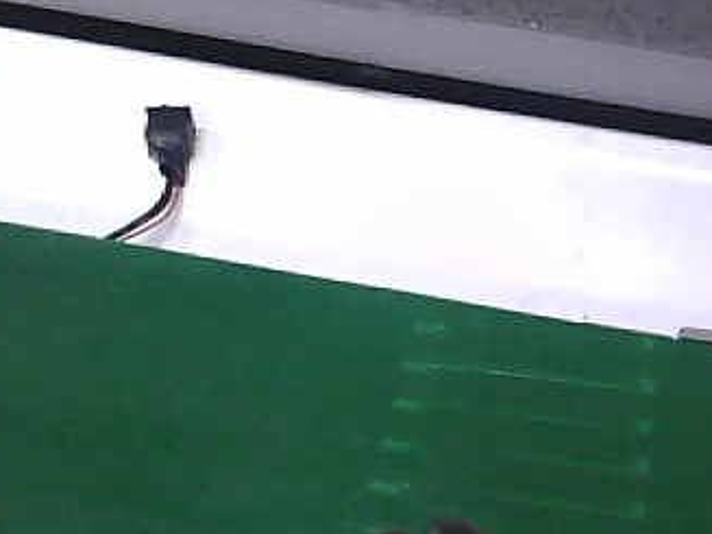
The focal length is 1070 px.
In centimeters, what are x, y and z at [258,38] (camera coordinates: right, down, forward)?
(-4.8, -11.3, 54.4)

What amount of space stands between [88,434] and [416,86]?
27.3cm

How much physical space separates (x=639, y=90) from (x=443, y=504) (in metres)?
0.269

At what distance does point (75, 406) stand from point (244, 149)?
0.665 ft

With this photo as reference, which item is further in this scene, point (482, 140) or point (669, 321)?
point (482, 140)

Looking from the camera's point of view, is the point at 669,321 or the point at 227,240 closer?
the point at 669,321

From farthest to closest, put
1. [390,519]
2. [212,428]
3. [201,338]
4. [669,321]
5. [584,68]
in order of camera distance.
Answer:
1. [584,68]
2. [669,321]
3. [201,338]
4. [212,428]
5. [390,519]

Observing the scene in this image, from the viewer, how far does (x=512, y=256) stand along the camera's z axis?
0.462m

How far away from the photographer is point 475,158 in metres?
0.502

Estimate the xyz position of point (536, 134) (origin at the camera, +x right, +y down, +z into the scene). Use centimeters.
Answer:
(8.6, -6.3, 51.1)

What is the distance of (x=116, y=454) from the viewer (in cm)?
32.4

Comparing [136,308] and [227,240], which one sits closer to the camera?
[136,308]

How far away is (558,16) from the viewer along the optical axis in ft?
1.529

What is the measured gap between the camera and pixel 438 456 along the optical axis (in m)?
0.320

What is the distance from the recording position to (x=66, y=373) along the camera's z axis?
0.344 meters

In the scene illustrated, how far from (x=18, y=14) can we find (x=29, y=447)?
0.317 m

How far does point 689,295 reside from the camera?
444 millimetres

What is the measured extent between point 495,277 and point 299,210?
94mm

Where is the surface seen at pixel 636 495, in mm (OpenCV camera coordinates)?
(83, 67, 310)

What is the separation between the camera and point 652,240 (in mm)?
465

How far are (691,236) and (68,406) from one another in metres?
0.275

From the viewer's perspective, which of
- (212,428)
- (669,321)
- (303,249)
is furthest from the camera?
(303,249)

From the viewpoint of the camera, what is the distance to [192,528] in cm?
30.8
